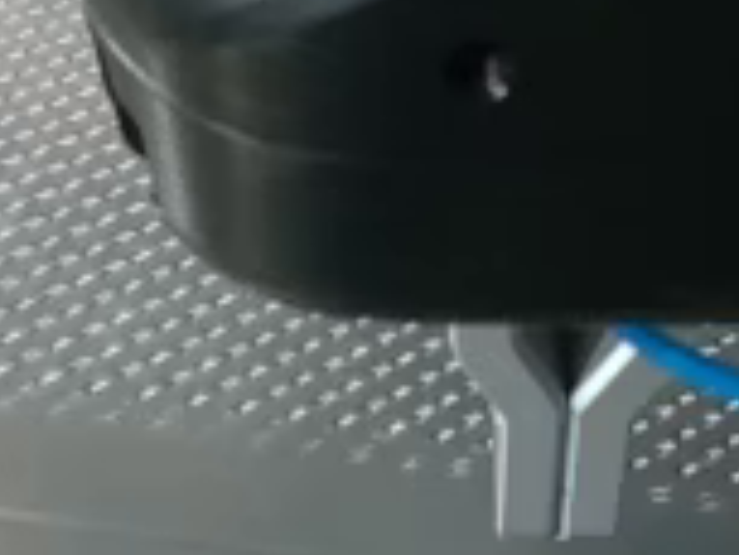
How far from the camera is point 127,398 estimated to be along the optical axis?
58.7cm

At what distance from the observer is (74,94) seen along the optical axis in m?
0.73

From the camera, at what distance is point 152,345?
0.61 m

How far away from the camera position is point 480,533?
54.8 cm

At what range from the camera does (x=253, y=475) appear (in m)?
0.56

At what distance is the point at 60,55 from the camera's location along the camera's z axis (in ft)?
2.48

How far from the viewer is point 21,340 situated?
606mm
